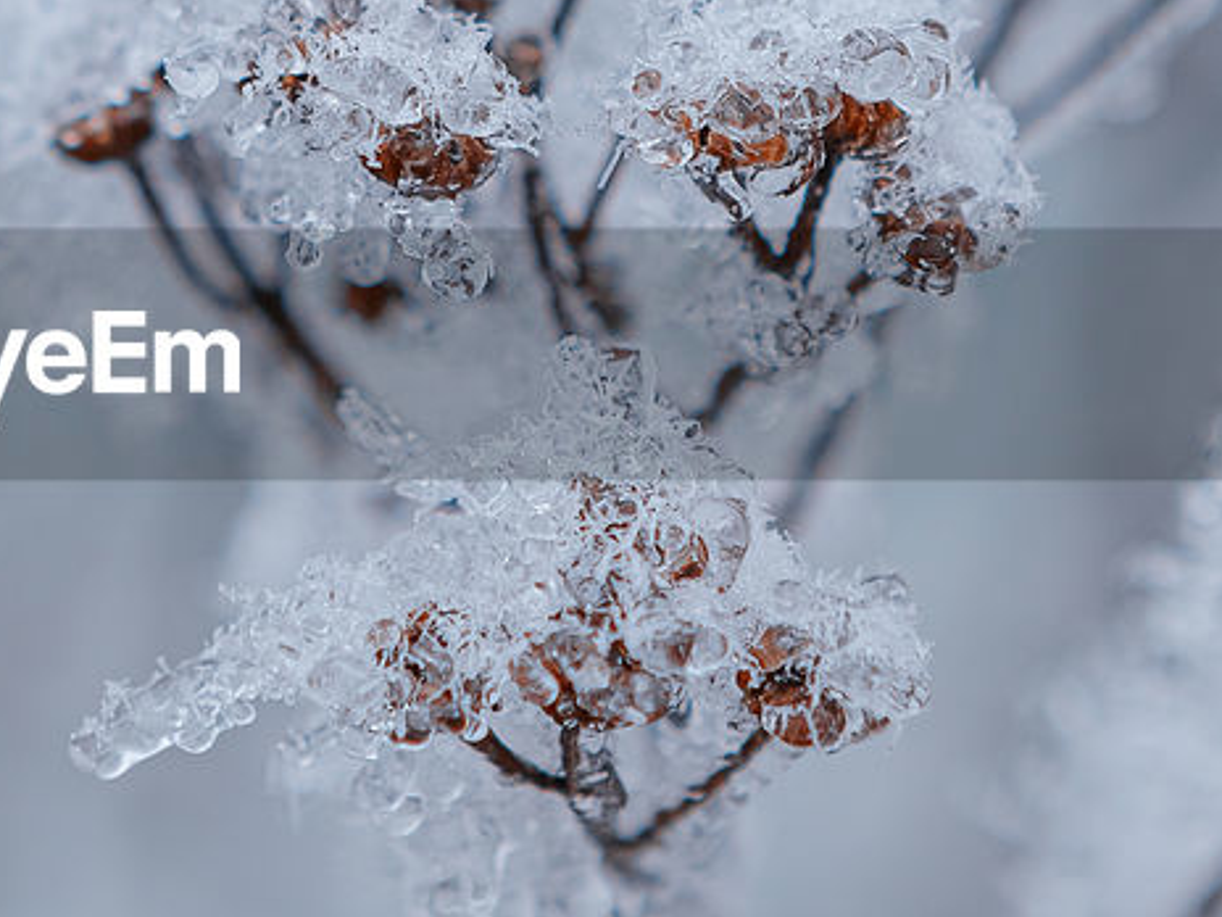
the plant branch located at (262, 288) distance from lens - 9 centimetres
